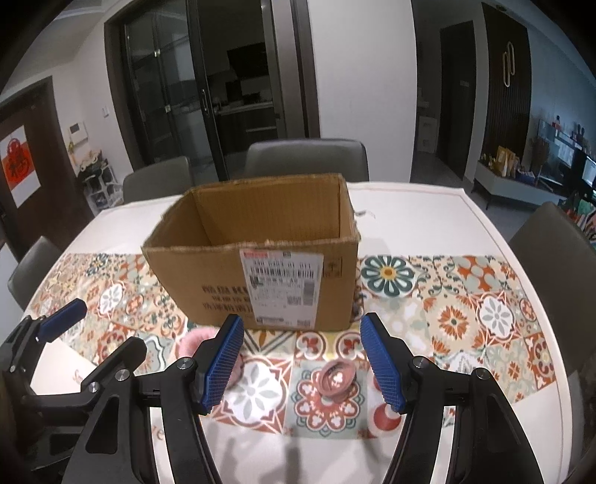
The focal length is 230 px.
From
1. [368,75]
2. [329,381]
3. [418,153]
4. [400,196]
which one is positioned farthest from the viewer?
[418,153]

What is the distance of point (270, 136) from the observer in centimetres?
298.1

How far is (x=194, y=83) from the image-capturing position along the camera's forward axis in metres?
1.11

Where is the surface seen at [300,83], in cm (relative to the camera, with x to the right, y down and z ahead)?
(-0.6, -101.6, 107.1)

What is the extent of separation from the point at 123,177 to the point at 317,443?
2.26 metres

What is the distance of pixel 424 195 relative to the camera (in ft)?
1.73

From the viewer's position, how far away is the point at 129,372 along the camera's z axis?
0.06m

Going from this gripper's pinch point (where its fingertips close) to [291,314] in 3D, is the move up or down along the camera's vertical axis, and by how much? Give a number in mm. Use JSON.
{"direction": "down", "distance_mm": 30}

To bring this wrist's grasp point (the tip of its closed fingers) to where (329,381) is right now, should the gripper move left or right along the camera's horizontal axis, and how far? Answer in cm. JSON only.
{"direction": "right", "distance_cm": 3.2}

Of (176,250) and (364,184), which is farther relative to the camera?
(364,184)

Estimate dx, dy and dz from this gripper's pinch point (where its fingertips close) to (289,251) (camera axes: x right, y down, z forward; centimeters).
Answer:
(-1.1, -4.1, 6.2)

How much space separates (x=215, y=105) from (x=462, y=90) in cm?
355.6

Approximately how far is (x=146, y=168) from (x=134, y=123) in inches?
48.07

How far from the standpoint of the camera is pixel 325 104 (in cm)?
109.5

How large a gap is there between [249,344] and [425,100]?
369.8 cm

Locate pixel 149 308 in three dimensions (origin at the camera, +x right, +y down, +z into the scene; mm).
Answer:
(-269, 93, 335)

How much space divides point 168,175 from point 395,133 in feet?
3.99

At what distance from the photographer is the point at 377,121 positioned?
3.672 feet

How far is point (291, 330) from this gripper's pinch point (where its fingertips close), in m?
0.17

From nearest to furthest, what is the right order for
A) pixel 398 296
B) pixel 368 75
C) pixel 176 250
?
pixel 176 250
pixel 398 296
pixel 368 75

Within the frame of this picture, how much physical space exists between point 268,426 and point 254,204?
0.956ft

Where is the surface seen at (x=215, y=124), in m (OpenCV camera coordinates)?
(-0.595, -0.912, 1.315)

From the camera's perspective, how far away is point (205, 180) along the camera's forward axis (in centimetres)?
168.5

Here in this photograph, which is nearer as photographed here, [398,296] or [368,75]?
[398,296]

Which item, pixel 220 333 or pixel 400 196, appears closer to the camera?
pixel 220 333

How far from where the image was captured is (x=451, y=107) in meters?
2.04

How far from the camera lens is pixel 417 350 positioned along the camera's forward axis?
0.816 ft
